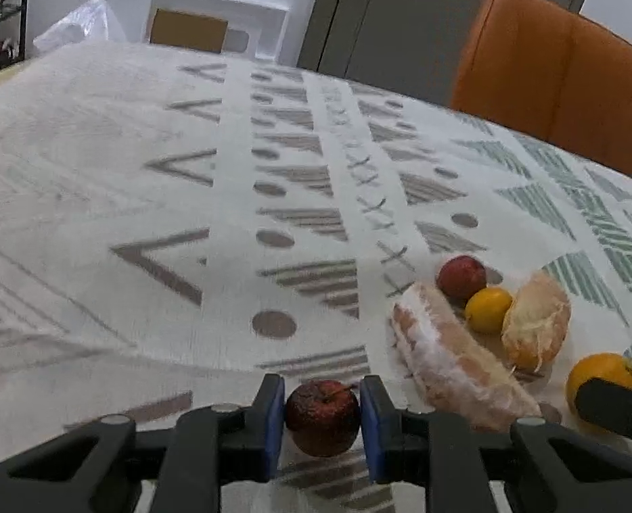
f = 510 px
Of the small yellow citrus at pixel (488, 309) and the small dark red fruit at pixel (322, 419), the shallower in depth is the small dark red fruit.
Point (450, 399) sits 189 millimetres from the camera.
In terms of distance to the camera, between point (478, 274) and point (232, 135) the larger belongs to point (232, 135).
